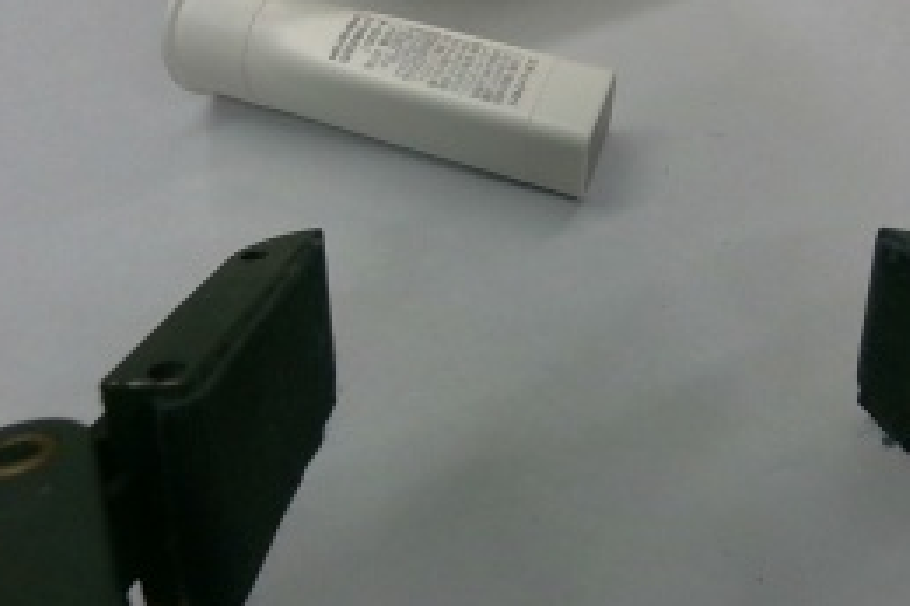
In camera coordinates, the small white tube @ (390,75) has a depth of 0.143 m.
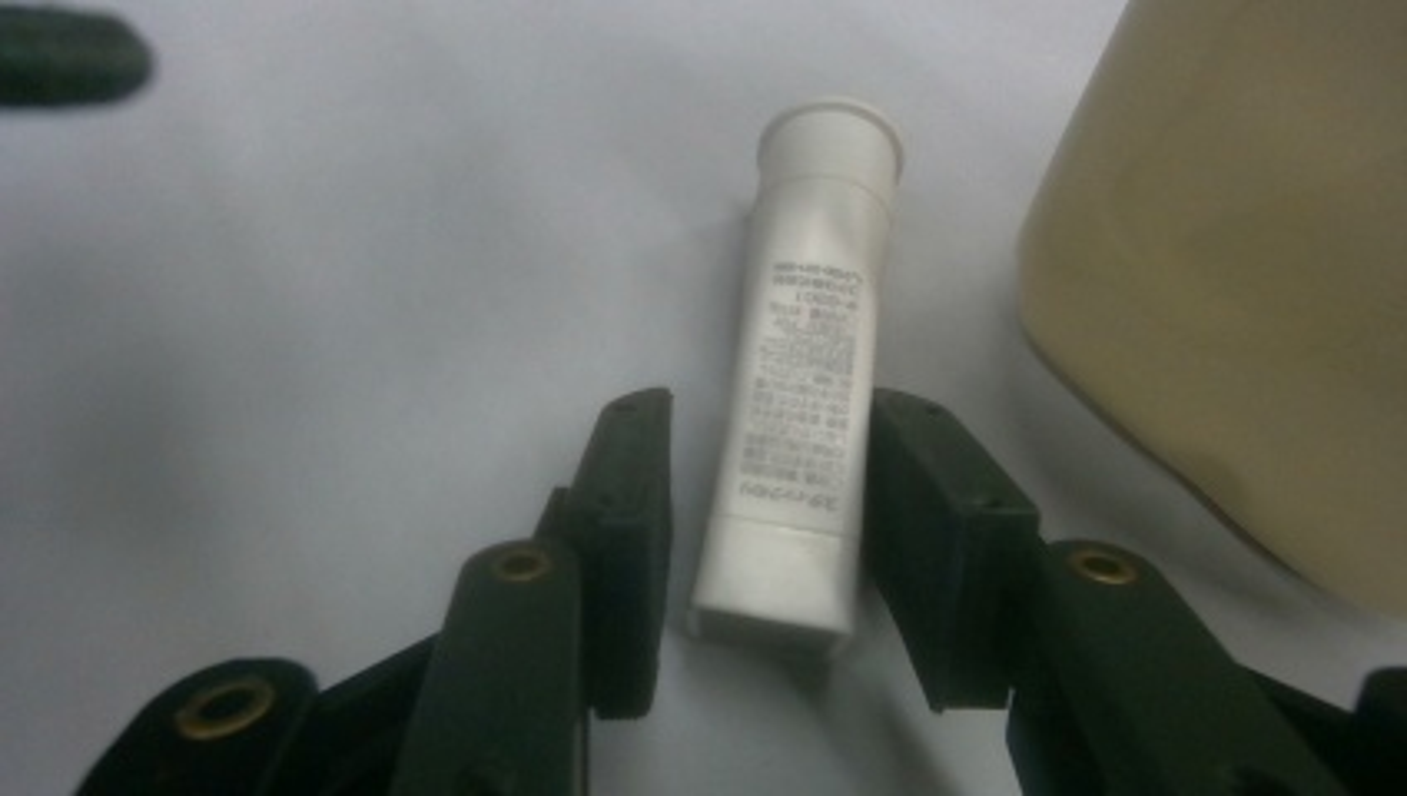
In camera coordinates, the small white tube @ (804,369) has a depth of 0.101 m.
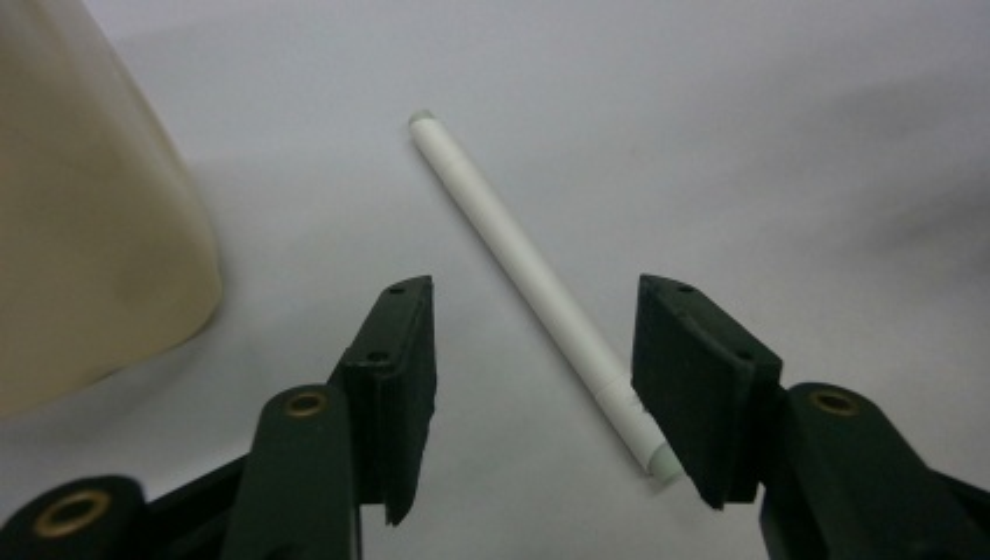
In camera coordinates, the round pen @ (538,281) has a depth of 0.158 m.
